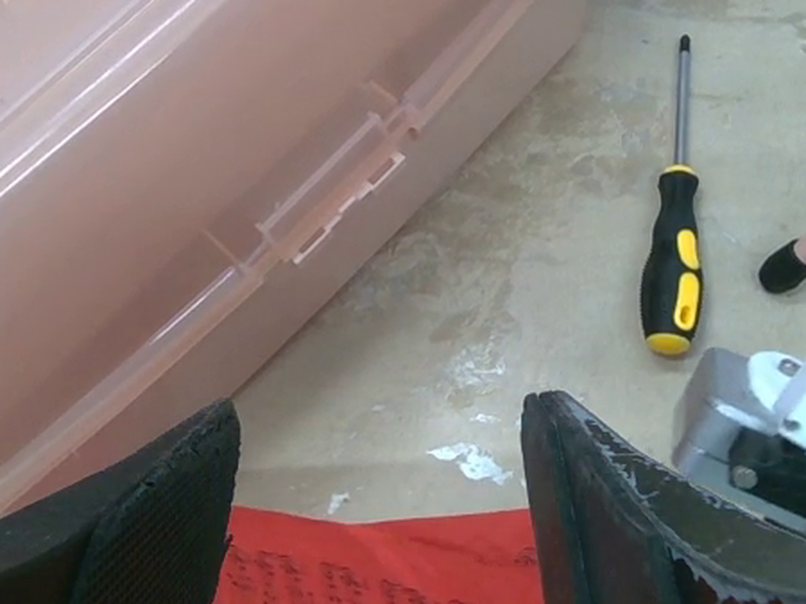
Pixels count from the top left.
On the screen, to get to the box at (76, 99), which vertical direction does the screwdriver at (670, 271) need to take?
up

Measured from the camera, is the screwdriver at (670, 271) farther or closer than the box at (76, 99)?
farther

Which side of the screwdriver at (670, 271) is the box at (76, 99) on in the image, left or right?
left

